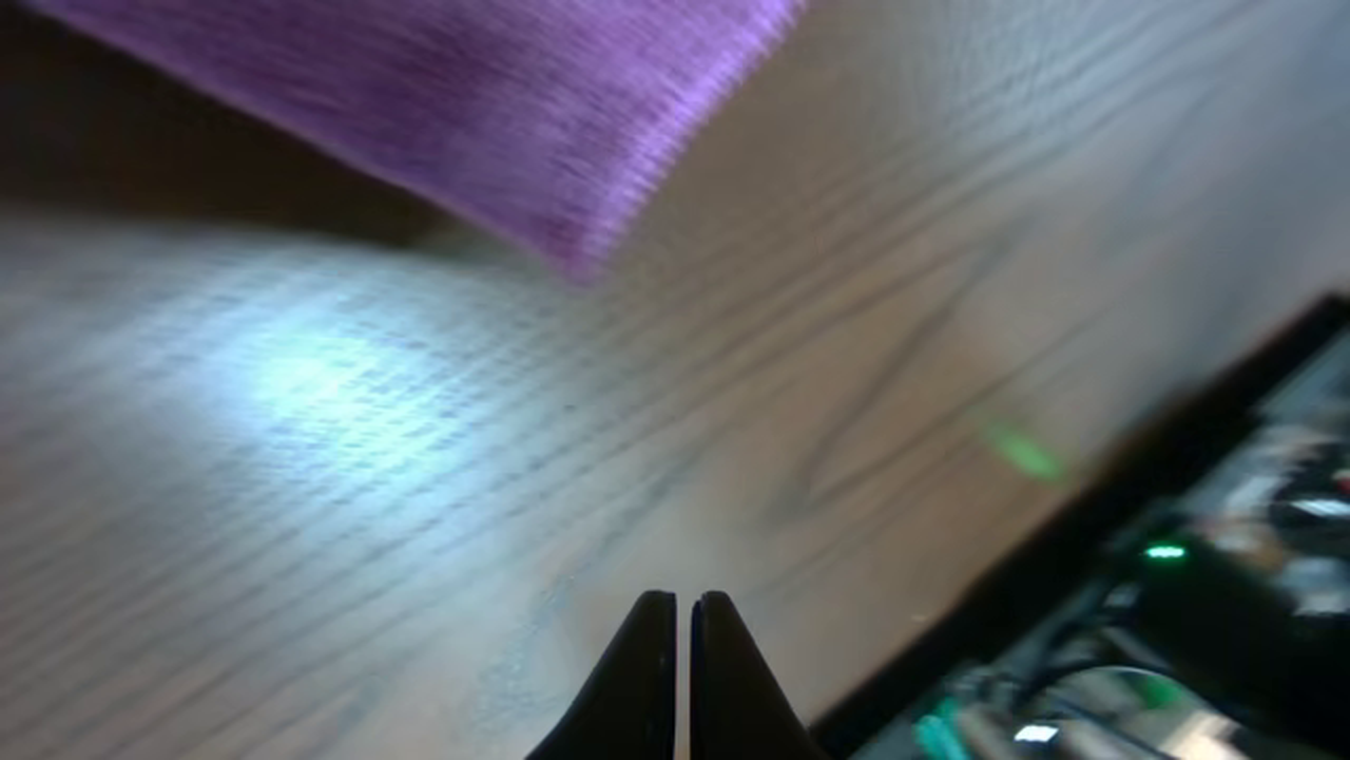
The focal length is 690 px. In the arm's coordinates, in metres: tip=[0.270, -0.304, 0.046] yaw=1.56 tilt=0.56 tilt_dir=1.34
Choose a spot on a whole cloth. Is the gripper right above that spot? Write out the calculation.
Whole cloth: pixel (522, 106)
Spot straight below the gripper: (531, 426)
Error right in the image ~ 0.001 m
Error up in the image ~ 0.061 m
Image right, in the arm's axes = (cos(yaw), sin(yaw)) = (cos(1.56), sin(1.56)) = (0.011, 1.000)
Image up, in the arm's axes = (-sin(yaw), cos(yaw)) = (-1.000, 0.011)
Move = error right * image right + error up * image up = 0.001 * (0.011, 1.000) + 0.061 * (-1.000, 0.011) = (-0.061, 0.002) m
Target = tip + move = (0.270, -0.304) + (-0.061, 0.002) = (0.209, -0.302) m
Length of the move = sqrt((-0.061)**2 + 0.002**2) = 0.061 m
Lined up (within 0.02 m)? 0.061 >= 0.02, so no
